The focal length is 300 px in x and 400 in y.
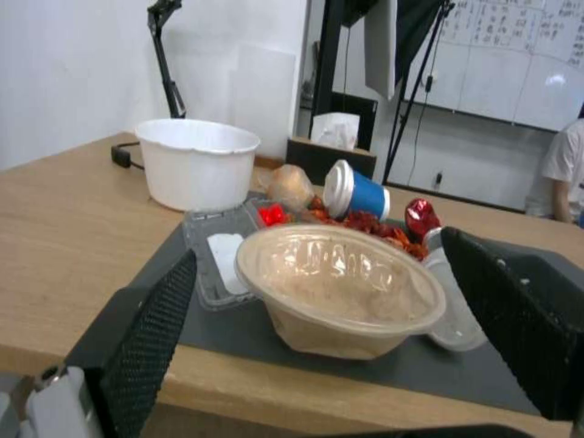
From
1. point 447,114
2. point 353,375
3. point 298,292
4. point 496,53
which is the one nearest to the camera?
point 353,375

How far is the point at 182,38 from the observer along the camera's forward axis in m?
0.76

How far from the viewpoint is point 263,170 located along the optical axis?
2.525 ft

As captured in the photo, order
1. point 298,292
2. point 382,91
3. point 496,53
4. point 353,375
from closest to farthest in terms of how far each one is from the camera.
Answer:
1. point 353,375
2. point 298,292
3. point 382,91
4. point 496,53

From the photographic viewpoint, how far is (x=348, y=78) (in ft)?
8.49

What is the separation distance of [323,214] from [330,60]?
23.48 inches

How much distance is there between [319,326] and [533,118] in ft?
9.92

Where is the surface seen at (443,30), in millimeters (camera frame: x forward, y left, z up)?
(2262, -1152, 1121)

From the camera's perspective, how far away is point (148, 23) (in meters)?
0.68

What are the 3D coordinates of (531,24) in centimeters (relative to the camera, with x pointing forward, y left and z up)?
(223.3, -180.8, 114.4)

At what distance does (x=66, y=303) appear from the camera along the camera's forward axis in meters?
0.28

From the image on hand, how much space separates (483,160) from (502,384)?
123.32 inches

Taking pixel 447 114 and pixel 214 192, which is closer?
pixel 214 192

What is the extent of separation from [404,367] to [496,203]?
10.951 ft

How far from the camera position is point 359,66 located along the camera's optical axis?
255.4 cm

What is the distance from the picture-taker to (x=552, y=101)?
2.39 meters

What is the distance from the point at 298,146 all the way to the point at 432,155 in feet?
8.45

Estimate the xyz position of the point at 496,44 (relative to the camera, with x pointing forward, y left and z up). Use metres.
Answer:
(2.276, -1.571, 1.052)

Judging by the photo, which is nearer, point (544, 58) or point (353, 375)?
point (353, 375)

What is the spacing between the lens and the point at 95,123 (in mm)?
825

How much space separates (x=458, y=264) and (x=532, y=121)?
3.09 metres

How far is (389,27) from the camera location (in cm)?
113.9

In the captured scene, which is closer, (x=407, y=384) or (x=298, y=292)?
(x=407, y=384)
